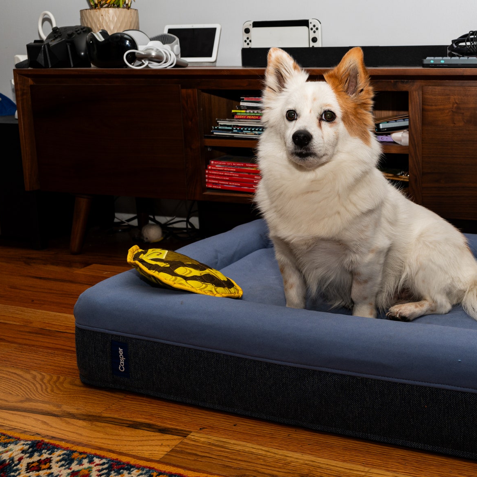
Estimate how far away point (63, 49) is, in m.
2.592
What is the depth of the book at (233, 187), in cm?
243.8
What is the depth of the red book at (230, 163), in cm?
240.4
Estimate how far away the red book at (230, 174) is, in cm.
241.6
